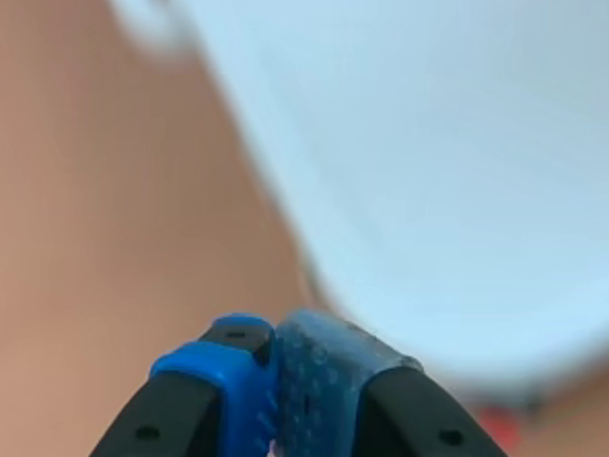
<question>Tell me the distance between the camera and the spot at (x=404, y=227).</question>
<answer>around 0.28 metres</answer>
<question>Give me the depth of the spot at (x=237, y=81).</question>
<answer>around 0.32 metres</answer>
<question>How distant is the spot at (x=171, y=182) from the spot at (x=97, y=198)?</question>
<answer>around 0.06 metres</answer>
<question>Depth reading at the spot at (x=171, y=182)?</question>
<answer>around 0.59 metres</answer>
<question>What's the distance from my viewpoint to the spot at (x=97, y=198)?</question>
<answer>around 0.61 metres</answer>
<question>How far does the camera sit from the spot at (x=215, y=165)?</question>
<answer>around 0.59 metres</answer>
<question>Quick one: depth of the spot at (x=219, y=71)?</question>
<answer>around 0.33 metres</answer>
